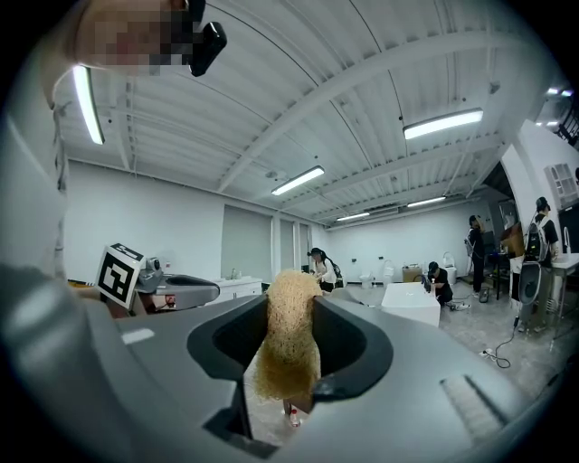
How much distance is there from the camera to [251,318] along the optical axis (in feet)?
0.26

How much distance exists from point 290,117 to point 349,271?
17.779ft

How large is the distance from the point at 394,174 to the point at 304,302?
3513 millimetres

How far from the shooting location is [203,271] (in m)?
2.40

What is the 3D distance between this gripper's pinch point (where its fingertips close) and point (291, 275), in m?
0.02

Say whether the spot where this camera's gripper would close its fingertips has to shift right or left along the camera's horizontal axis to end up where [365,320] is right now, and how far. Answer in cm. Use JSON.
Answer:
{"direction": "right", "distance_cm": 4.6}

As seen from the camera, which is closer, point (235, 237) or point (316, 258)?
point (316, 258)

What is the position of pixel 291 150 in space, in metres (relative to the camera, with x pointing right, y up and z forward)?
(-0.008, 1.231, 1.981)

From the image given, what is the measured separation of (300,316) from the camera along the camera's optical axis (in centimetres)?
9.6

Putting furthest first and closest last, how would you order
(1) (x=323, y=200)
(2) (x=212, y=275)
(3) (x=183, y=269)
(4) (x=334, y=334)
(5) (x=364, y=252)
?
(5) (x=364, y=252) > (1) (x=323, y=200) > (2) (x=212, y=275) > (3) (x=183, y=269) > (4) (x=334, y=334)

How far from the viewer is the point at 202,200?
2.64m

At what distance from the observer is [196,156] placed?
6.097 feet

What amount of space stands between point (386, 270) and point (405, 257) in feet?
2.64

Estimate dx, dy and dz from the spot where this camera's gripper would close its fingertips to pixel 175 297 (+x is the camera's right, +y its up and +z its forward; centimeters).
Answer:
(-16.2, -4.7, 4.3)

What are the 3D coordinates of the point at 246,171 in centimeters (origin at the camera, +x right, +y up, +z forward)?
(-87.7, 109.3, 242.6)

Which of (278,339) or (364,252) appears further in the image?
(364,252)

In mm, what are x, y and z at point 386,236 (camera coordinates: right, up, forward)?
(3405, -299, 4329)

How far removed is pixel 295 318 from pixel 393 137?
2530 millimetres

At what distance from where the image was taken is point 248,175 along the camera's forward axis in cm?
257.3

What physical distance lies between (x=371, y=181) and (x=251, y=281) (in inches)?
138.01

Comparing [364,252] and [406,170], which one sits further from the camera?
[364,252]

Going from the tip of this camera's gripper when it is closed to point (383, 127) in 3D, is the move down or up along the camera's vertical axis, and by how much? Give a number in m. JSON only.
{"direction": "up", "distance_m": 1.436}

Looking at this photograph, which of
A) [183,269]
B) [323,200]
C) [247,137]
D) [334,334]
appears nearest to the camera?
[334,334]

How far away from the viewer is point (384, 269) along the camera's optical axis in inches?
161.38

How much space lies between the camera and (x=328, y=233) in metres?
5.41

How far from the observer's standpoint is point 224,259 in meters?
2.86

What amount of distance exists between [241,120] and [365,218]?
4787 millimetres
